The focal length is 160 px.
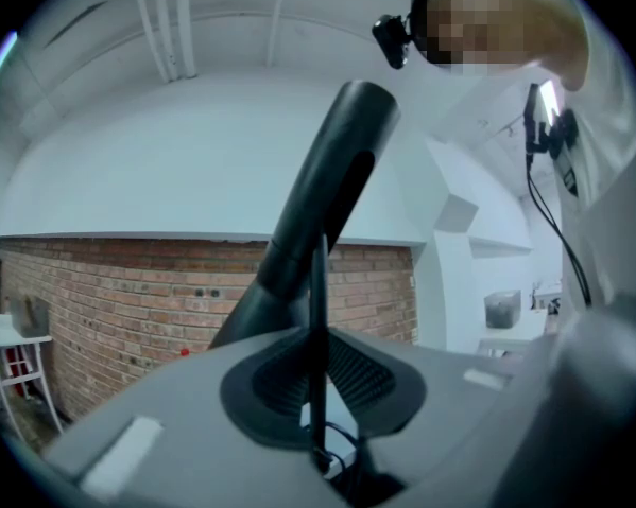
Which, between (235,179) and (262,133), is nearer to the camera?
(235,179)

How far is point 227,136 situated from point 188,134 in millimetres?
230

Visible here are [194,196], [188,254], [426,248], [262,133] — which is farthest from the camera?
[426,248]

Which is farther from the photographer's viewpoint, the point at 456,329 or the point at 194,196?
the point at 456,329

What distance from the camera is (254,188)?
610 mm

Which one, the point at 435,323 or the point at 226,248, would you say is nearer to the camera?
the point at 226,248

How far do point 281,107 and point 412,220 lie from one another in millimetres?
1049

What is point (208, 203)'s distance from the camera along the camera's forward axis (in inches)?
21.37

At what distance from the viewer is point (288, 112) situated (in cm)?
77.1

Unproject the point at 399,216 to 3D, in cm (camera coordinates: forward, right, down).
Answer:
(81.5, 44.9, -20.3)

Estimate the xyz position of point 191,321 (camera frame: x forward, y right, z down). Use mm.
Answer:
(546, -536, 292)

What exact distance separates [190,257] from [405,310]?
1.156 metres

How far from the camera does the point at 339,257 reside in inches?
31.82

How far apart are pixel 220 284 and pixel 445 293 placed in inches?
44.01

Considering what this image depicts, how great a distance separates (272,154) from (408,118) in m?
1.011

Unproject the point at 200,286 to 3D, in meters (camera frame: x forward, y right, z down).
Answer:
(0.589, -0.506, 0.143)

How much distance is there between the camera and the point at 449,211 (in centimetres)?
74.8

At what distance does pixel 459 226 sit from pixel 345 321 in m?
0.946

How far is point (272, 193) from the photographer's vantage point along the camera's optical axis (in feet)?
2.058

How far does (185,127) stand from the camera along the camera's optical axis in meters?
0.573

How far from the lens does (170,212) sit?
489mm

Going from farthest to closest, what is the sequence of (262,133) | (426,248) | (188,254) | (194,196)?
(426,248)
(262,133)
(188,254)
(194,196)

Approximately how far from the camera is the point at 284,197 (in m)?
0.636
